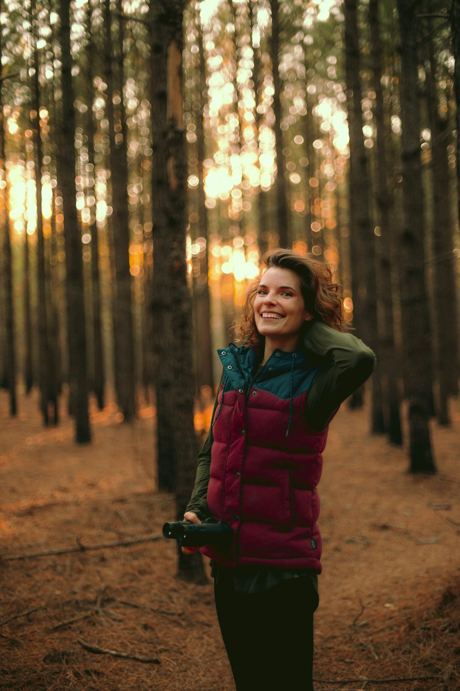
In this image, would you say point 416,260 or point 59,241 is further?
point 59,241

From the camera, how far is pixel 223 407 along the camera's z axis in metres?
2.04

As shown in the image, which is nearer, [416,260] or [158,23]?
[158,23]

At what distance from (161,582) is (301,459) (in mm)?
3380

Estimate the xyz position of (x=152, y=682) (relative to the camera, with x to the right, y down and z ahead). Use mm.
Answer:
(-497, 2159, 3148)

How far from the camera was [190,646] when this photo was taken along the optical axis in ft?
12.0

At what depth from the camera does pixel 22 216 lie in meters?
17.2

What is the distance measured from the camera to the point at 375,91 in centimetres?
1008

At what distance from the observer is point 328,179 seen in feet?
68.6

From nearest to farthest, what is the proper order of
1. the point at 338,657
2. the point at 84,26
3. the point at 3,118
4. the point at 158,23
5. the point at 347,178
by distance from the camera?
the point at 338,657
the point at 158,23
the point at 84,26
the point at 3,118
the point at 347,178

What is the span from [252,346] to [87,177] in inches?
559

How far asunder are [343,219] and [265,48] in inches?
400

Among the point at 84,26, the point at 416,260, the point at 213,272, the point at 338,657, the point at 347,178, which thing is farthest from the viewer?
the point at 213,272

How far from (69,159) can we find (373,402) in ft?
28.1

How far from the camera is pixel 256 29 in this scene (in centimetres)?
1329

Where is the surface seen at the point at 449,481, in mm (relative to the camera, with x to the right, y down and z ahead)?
(3454, 2142, 7742)

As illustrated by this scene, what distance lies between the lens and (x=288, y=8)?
1198 cm

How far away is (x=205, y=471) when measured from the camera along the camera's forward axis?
216cm

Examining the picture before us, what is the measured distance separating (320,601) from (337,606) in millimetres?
153

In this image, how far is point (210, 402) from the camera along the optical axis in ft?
62.4

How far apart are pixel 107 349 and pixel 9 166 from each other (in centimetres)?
2927

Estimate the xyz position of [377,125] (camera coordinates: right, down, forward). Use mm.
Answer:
(3061, -4547, 10172)

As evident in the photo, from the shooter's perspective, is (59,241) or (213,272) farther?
(213,272)
